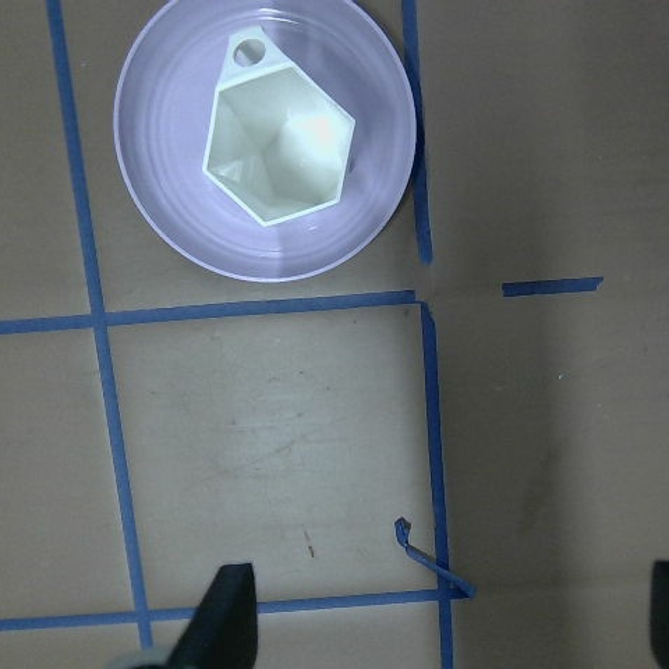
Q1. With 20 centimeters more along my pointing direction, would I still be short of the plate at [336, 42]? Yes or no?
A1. yes

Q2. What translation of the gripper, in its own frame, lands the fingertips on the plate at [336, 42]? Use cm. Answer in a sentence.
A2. In the end effector's frame, the offset from the fingertips to the plate at [336, 42] is 6.0 centimeters to the left, 22.6 centimeters up and 30.0 centimeters forward.

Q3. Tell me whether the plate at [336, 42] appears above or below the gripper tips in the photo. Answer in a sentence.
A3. The plate at [336, 42] appears above the gripper tips in the photo.

